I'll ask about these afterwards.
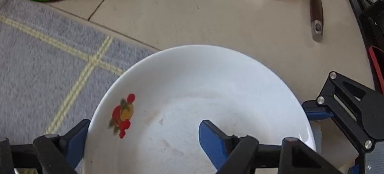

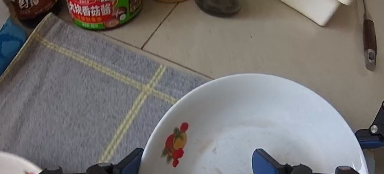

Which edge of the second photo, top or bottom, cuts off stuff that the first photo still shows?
bottom
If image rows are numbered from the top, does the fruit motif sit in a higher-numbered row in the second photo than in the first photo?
yes
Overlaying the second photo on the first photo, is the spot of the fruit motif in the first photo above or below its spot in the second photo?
above
